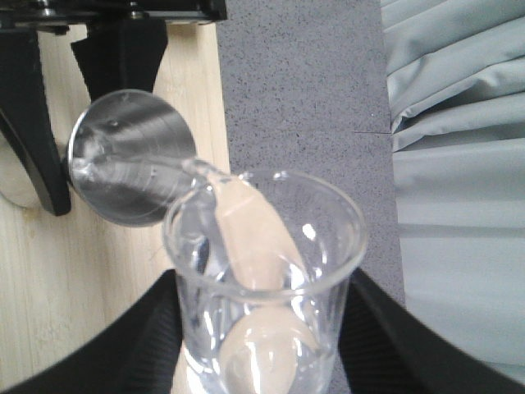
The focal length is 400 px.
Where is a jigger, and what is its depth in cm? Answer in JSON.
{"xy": [130, 145], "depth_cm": 14.8}
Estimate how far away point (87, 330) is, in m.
0.248
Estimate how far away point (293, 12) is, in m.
0.435
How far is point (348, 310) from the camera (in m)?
0.104
